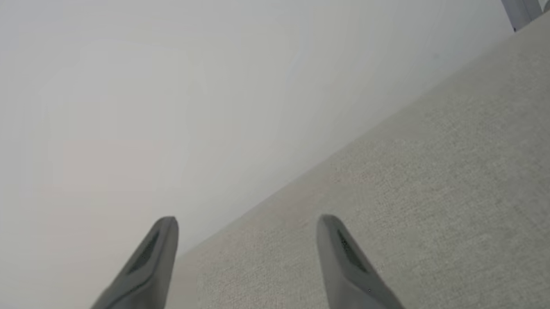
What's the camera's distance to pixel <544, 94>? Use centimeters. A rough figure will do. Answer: Roughly 26 cm
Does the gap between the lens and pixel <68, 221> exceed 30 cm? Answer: Yes
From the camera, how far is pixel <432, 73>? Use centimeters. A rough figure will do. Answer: Roughly 52 cm
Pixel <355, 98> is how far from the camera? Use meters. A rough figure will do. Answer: Roughly 0.54 m
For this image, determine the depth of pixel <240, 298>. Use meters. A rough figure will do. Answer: Roughly 0.33 m
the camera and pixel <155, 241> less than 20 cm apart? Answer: Yes
